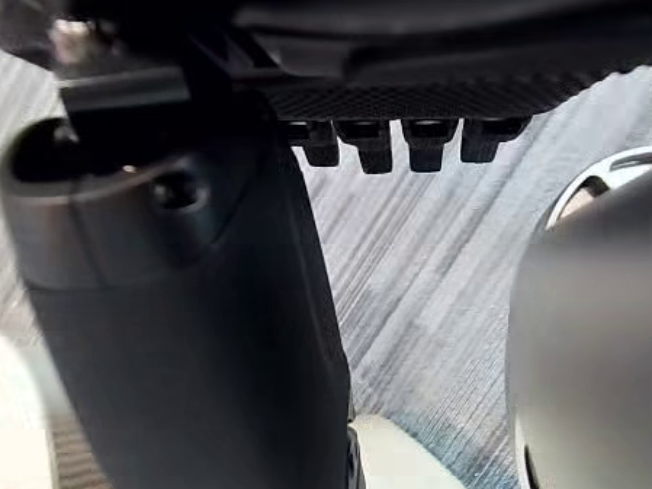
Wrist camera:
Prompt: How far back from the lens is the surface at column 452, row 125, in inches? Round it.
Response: approx. 4 inches

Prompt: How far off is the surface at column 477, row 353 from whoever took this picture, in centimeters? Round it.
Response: approx. 54 centimeters

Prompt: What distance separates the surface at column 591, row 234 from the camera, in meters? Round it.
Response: approx. 0.08 meters

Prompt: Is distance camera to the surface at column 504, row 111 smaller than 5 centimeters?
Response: no

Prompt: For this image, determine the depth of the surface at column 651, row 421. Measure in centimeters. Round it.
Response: approx. 9 centimeters

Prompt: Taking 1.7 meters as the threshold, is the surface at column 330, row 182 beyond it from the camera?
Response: no

